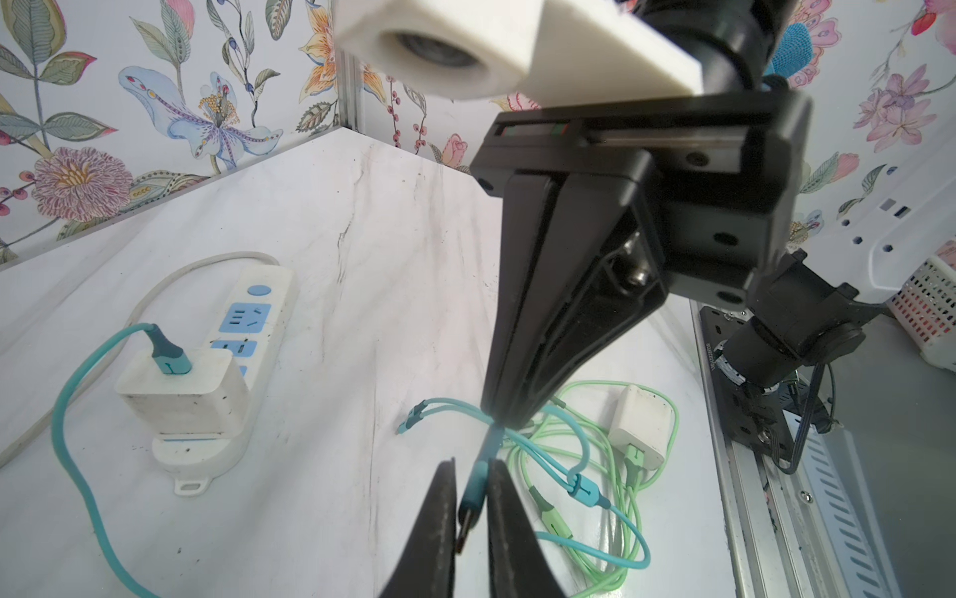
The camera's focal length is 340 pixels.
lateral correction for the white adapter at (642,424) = Right.
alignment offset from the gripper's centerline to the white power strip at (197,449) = Left 18.7 centimeters, down 10.4 centimeters.
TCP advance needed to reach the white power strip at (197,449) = 9.5 centimeters.
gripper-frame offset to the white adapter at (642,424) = Right 15.5 centimeters, down 15.3 centimeters, forward 16.0 centimeters.
